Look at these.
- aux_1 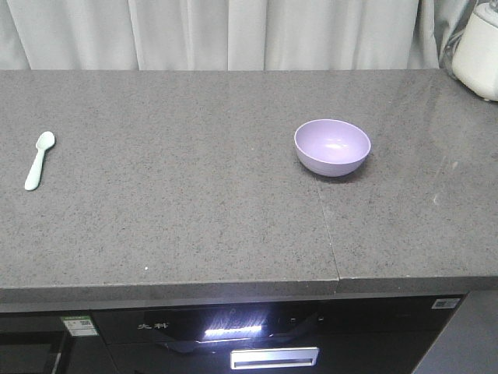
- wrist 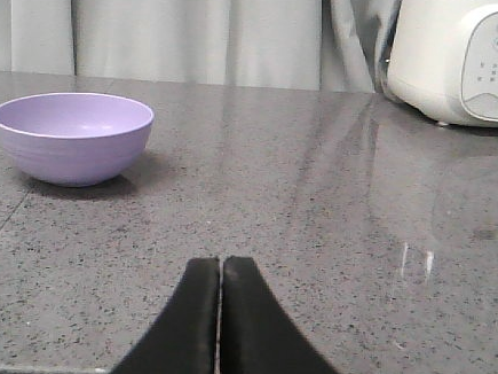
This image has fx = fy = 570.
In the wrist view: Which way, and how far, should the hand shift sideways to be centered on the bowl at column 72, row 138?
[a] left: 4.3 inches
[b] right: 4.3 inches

[a]

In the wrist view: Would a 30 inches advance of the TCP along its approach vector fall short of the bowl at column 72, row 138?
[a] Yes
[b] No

[b]

